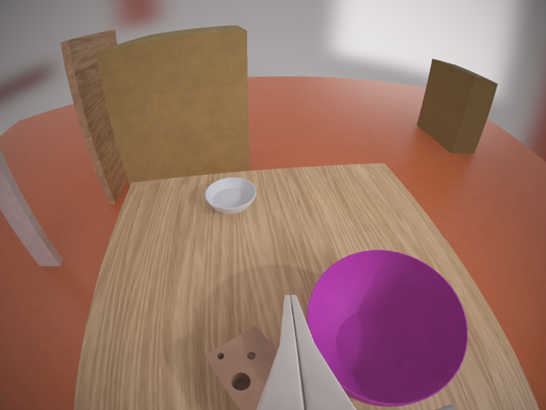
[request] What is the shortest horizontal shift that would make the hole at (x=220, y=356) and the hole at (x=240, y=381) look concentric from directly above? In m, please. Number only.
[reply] 0.031
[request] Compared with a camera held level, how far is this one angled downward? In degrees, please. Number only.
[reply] 40
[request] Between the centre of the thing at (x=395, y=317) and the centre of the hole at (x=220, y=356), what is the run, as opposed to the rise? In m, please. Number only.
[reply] 0.162
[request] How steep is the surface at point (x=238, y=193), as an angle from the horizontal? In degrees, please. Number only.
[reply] 0
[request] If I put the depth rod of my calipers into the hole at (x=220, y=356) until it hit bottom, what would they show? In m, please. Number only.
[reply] 0.010
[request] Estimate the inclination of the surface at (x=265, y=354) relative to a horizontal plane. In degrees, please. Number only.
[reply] 0
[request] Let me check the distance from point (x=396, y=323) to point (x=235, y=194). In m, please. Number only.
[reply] 0.319
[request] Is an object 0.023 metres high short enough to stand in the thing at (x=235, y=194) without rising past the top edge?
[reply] no
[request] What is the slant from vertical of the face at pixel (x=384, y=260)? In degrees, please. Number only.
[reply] 10
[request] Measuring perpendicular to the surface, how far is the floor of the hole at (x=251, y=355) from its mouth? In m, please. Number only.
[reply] 0.005
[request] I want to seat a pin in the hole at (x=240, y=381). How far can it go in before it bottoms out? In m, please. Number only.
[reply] 0.025
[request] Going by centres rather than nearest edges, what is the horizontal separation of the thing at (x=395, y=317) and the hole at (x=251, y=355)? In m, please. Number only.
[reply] 0.133
